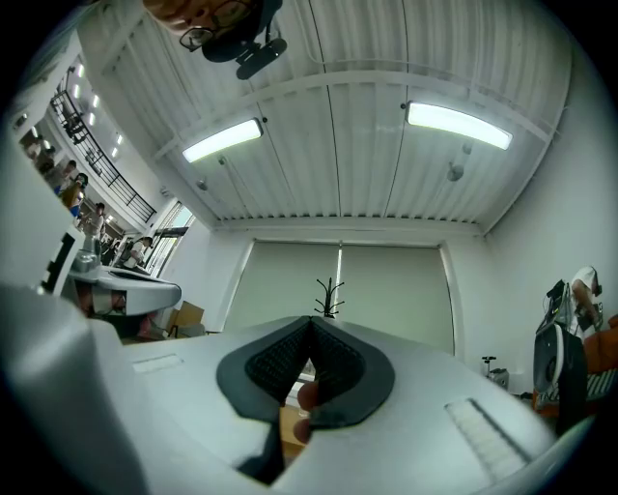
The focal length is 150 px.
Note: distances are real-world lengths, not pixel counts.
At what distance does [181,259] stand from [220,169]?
255.5 cm

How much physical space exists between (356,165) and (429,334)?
2317 mm

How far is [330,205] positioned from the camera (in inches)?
86.00

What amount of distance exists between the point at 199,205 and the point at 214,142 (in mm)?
1966

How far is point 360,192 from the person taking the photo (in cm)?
187.4

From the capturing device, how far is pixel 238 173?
189.8 cm

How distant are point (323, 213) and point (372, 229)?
0.814 metres

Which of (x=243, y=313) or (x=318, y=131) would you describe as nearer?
(x=318, y=131)

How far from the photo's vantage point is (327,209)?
226.1 cm

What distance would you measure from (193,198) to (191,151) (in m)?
1.542

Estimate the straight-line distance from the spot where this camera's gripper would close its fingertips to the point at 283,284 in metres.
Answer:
2.246

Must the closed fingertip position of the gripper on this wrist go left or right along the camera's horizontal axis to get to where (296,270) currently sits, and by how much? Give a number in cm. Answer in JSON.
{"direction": "left", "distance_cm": 20.6}

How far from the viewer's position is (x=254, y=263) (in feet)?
8.453

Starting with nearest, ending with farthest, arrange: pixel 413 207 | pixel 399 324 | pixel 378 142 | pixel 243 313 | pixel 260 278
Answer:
pixel 378 142 < pixel 399 324 < pixel 413 207 < pixel 243 313 < pixel 260 278

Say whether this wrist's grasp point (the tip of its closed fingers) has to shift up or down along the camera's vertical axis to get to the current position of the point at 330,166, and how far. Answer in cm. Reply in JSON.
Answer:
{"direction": "up", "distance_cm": 98.3}

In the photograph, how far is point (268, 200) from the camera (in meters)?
2.319

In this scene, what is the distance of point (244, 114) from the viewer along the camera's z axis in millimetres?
1175

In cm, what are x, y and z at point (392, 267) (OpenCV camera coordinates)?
(123.4, 35.0, 200.2)

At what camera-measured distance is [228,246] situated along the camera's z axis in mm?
2716

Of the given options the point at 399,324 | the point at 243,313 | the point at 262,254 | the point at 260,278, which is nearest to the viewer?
the point at 399,324

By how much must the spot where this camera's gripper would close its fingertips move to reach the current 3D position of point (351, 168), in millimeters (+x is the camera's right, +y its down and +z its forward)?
(508, -954, 1491)

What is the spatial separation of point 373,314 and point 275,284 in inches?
59.34

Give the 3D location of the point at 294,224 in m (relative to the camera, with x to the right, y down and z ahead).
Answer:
(-0.278, -0.333, 2.496)

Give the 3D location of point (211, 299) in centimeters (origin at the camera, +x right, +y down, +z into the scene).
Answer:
(-167.6, 94.4, 213.1)

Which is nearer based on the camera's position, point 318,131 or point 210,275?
point 318,131

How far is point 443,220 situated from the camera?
1.876m

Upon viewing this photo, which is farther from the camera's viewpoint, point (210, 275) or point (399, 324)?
point (210, 275)
